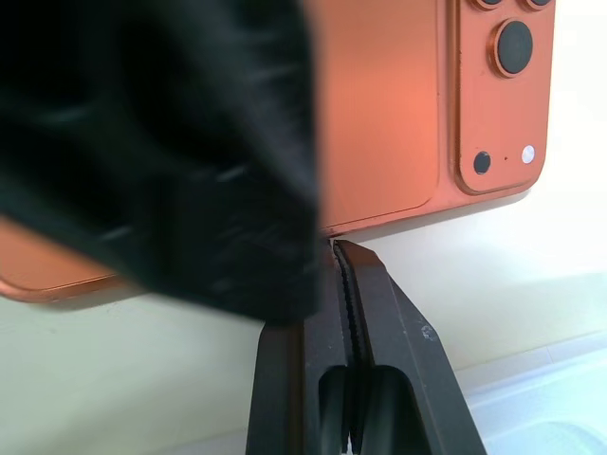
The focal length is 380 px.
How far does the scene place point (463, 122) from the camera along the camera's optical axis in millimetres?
109

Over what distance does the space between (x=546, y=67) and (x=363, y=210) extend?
7.7 centimetres

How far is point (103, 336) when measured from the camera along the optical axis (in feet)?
0.299

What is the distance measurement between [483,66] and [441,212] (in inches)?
1.74

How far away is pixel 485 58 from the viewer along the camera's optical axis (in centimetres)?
10.7

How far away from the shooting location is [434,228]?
0.390ft

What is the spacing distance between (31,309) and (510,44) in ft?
0.476

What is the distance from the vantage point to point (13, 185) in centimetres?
6.0

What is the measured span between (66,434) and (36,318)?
0.094 ft

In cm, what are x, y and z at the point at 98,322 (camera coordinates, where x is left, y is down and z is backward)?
(4.9, 2.3, -9.1)

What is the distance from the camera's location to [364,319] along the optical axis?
0.208 feet

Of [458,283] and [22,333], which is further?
[458,283]

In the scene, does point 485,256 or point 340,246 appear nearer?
point 340,246

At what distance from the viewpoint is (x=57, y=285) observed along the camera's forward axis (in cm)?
8.3

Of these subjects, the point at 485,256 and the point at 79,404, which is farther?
the point at 485,256

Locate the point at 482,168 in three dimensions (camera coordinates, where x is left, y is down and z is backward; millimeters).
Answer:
(-56, -18, -114)

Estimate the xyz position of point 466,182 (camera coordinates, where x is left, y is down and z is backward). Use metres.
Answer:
(-0.051, -0.014, -0.113)

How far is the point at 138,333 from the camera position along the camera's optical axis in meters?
0.093

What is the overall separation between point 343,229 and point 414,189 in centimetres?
2.5

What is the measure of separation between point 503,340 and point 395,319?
0.079 metres

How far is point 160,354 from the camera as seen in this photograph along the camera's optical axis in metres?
0.094
